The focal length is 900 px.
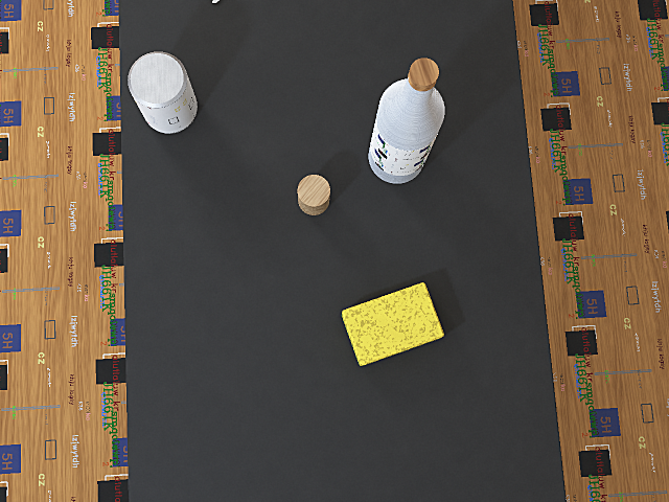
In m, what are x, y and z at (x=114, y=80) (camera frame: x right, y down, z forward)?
(-0.489, -0.380, 1.986)

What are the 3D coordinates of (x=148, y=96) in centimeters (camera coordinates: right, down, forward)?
(-23.0, -19.1, 110.7)

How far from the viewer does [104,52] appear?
78.64 inches

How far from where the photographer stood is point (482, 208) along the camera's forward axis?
3.954 ft

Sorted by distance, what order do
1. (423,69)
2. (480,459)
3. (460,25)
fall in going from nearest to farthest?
1. (423,69)
2. (480,459)
3. (460,25)

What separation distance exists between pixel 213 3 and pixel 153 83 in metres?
0.201

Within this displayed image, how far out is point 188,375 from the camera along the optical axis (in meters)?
1.154

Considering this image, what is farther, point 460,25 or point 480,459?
point 460,25

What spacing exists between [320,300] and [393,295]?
9.9 centimetres

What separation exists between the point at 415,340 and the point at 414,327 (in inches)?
0.63

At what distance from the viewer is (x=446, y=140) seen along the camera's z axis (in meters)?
1.221

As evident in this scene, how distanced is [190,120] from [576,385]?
108.1cm

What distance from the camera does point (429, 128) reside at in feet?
3.327

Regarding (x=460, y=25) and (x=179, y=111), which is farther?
(x=460, y=25)

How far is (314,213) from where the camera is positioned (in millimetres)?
1189

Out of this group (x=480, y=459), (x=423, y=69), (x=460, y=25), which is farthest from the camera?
(x=460, y=25)

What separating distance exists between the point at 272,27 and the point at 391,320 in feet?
1.447

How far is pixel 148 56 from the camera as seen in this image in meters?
1.116

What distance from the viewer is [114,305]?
189.4cm

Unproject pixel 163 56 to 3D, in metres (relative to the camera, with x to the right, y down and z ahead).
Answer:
(-0.213, -0.242, 1.117)

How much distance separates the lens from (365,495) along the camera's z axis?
1132mm

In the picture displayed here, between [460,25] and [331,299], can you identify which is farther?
[460,25]

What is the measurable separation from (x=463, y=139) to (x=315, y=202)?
231mm
